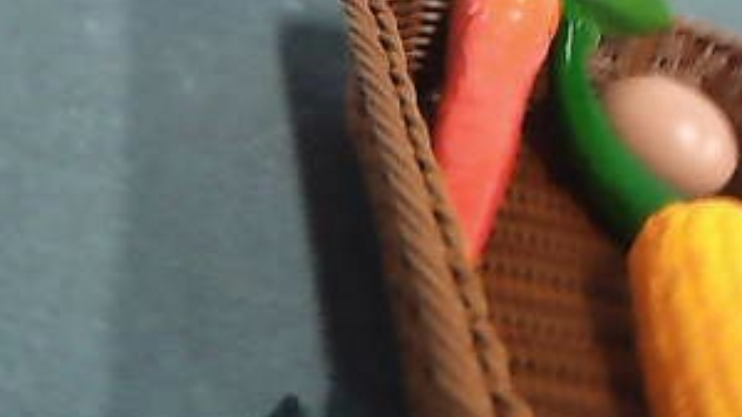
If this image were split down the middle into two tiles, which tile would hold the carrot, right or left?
Right.
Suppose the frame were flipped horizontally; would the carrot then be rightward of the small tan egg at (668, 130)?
Yes.
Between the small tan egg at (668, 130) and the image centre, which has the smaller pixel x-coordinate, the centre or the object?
The centre.
